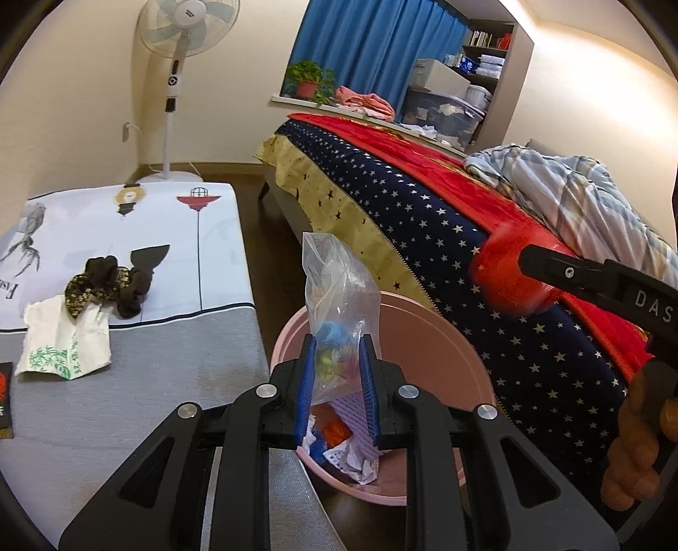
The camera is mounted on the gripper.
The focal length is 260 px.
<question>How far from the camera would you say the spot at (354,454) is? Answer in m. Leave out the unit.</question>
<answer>0.345</answer>
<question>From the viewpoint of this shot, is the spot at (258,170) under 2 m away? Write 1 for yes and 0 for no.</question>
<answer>1</answer>
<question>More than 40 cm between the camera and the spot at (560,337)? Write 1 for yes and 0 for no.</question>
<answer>0</answer>
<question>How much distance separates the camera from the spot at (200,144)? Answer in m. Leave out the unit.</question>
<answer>1.155</answer>
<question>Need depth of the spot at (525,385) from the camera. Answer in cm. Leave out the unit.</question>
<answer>21.8</answer>
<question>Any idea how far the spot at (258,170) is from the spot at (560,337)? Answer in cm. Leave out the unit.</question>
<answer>159.5</answer>
